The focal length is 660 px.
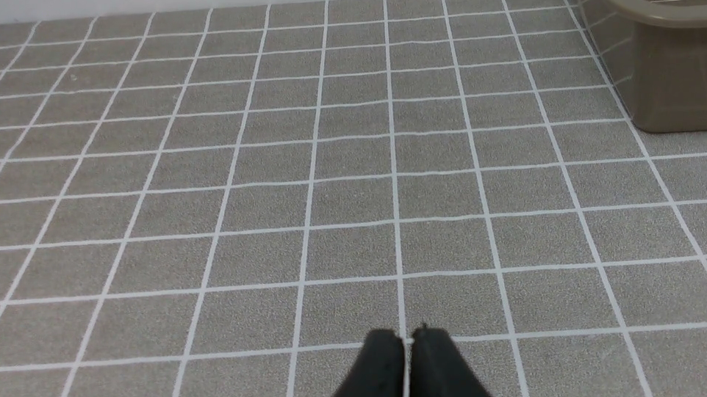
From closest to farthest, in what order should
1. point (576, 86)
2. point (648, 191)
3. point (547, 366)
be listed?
point (547, 366) → point (648, 191) → point (576, 86)

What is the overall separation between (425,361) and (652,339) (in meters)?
0.231

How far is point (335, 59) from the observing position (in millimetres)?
511

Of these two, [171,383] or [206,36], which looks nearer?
[171,383]

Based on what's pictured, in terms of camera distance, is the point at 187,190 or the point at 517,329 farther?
the point at 187,190

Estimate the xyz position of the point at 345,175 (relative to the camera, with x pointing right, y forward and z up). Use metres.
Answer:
(-0.005, 0.401, 0.014)

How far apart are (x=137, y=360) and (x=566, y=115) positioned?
0.299m

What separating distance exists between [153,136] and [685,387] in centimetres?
34.8

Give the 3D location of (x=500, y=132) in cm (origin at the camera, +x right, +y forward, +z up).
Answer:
(9.5, 42.4, 4.3)

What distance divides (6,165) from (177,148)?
0.107 metres

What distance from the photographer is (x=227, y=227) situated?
0.375 metres

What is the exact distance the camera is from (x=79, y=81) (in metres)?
0.516

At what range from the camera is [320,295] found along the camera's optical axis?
0.330 meters

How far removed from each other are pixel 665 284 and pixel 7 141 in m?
0.416

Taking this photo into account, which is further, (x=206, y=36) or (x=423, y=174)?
(x=206, y=36)

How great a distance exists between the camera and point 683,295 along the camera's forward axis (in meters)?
0.311

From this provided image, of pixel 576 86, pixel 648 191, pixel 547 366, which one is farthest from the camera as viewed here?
pixel 576 86

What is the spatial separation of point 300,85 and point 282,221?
0.145 m

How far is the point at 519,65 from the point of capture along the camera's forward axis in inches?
19.18

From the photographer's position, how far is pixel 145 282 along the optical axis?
1.145 feet

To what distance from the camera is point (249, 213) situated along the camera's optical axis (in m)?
0.382

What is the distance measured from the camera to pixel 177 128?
0.456 m

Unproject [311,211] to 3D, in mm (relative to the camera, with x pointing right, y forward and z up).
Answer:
(-24, 379, -8)
